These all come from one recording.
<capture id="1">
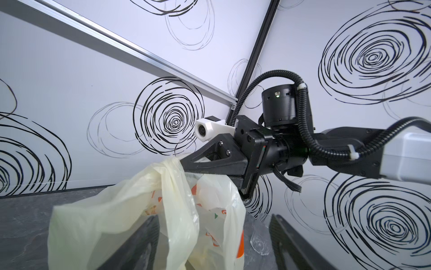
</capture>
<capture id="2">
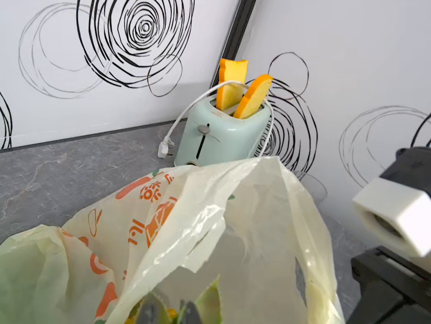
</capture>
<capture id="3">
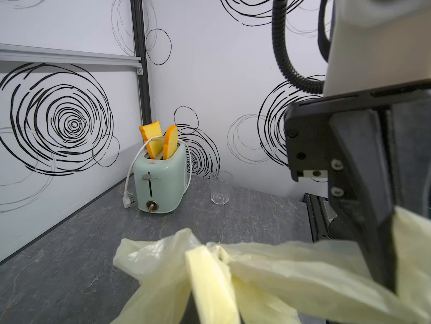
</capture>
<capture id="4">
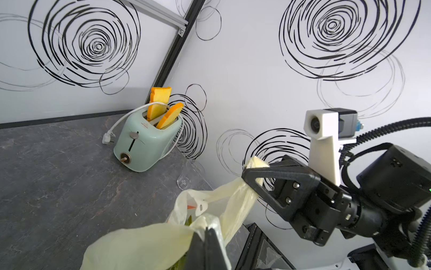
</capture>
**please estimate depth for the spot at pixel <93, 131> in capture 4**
61.1 cm

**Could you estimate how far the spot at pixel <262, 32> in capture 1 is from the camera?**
75.4 cm

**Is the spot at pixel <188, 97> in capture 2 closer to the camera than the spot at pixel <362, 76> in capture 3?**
no

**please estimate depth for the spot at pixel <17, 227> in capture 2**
40.6 cm

